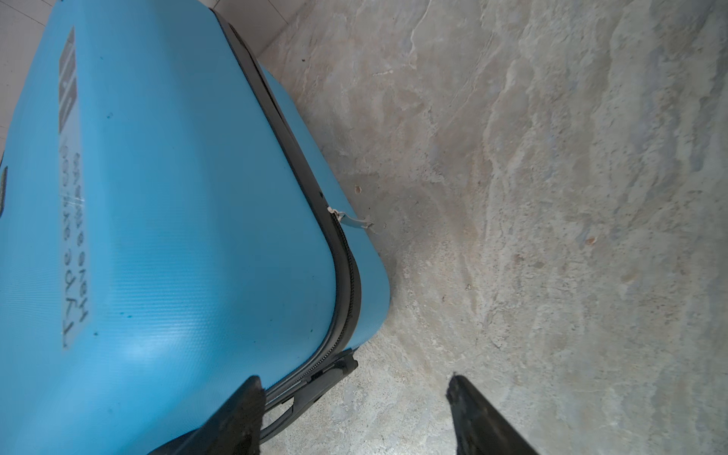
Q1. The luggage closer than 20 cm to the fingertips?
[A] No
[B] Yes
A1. B

